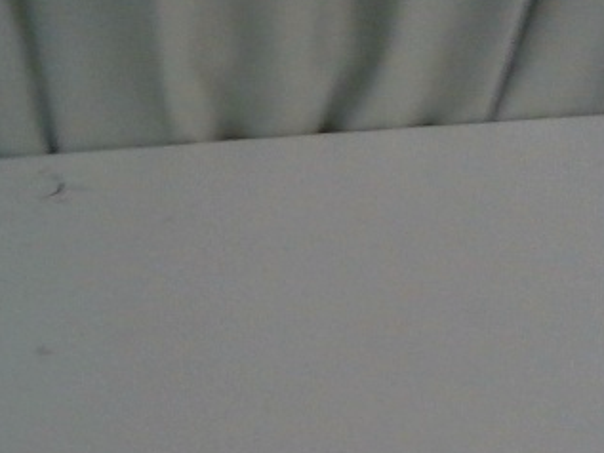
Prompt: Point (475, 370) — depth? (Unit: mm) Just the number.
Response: 430

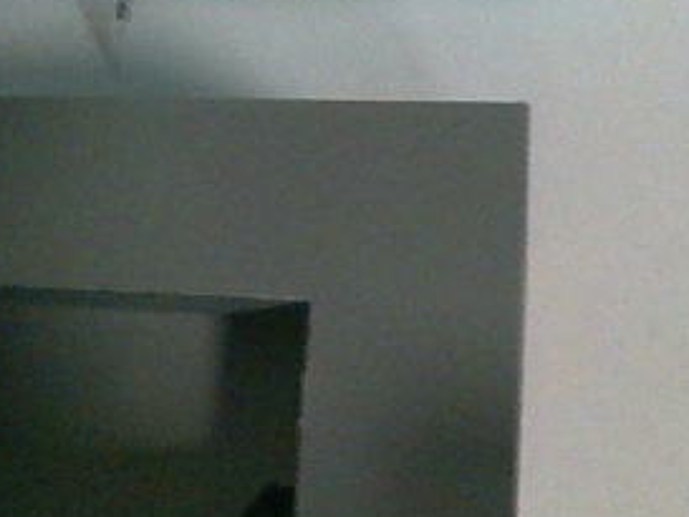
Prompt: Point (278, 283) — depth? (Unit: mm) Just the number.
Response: 100

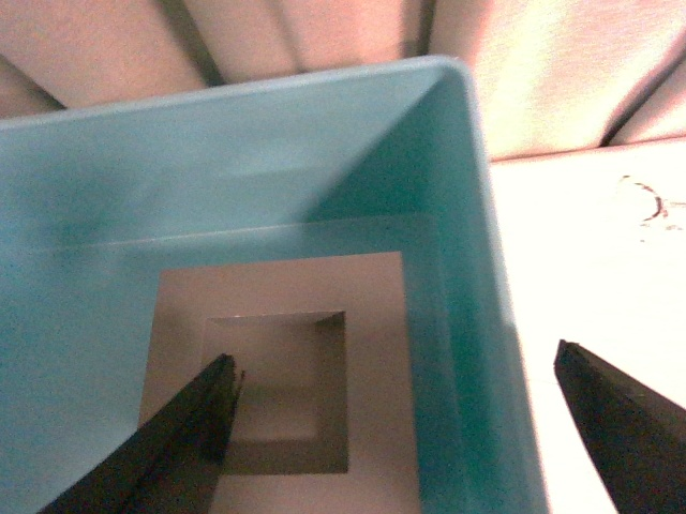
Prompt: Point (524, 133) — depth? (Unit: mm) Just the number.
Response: 219

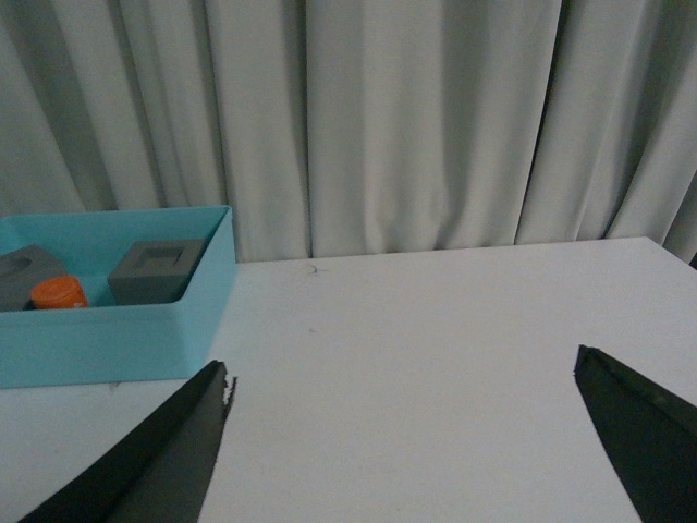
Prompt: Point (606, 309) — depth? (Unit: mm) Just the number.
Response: 548

